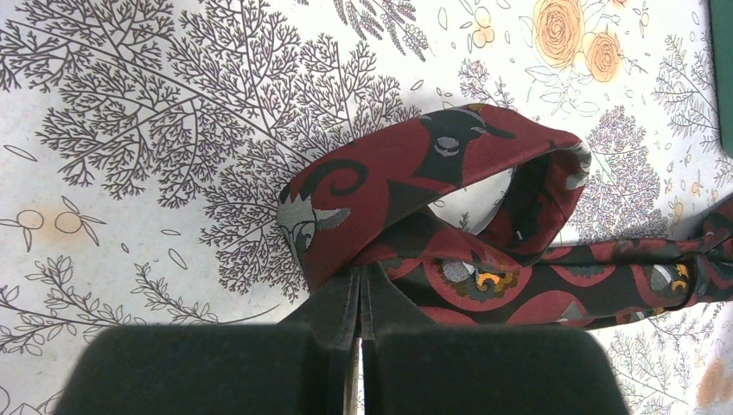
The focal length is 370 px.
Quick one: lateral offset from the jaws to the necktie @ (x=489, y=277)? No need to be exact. 0.06 m to the right.
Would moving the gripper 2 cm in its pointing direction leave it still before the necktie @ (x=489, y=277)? No.
